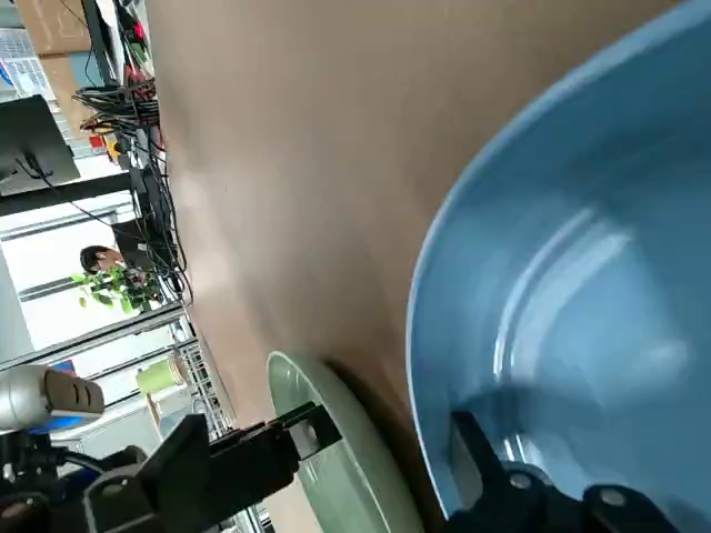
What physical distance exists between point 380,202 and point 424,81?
0.05 meters

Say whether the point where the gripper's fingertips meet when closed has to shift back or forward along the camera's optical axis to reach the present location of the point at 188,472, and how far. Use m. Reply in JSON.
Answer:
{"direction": "back", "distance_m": 0.032}

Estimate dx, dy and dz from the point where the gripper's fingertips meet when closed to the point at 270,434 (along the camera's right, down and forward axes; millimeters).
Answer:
(-38, 35, 76)

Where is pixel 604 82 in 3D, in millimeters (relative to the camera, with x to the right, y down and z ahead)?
(42, -31, 72)

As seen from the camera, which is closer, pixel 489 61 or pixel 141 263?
pixel 489 61

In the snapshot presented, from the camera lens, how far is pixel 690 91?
7.0cm

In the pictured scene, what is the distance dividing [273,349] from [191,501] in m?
0.30

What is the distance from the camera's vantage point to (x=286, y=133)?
233 mm

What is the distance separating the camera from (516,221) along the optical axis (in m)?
0.10

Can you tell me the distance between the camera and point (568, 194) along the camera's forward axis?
9.5cm

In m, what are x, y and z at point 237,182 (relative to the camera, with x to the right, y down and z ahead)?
(-0.098, -0.070, 0.350)

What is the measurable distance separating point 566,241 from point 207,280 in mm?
657

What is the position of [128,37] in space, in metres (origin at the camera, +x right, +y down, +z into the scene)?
(-0.313, -0.317, 0.583)

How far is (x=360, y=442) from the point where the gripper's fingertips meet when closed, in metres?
0.06

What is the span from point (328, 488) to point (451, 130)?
1.175 ft

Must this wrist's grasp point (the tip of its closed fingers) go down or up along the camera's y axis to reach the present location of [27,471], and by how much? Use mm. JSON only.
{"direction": "down", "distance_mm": 68}

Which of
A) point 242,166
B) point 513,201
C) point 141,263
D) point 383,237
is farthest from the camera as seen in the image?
point 141,263

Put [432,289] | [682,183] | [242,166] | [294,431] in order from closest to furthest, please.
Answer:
[682,183], [432,289], [294,431], [242,166]

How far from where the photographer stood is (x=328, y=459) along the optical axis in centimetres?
36.6

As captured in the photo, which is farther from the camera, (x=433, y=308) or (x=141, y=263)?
(x=141, y=263)

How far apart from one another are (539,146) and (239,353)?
2.017ft

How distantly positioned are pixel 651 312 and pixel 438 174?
2.80 inches

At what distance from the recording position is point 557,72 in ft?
0.31

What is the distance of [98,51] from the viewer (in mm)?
915

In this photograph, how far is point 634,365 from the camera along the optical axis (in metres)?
0.10

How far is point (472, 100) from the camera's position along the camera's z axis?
116mm

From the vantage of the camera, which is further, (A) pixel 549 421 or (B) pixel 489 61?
(A) pixel 549 421
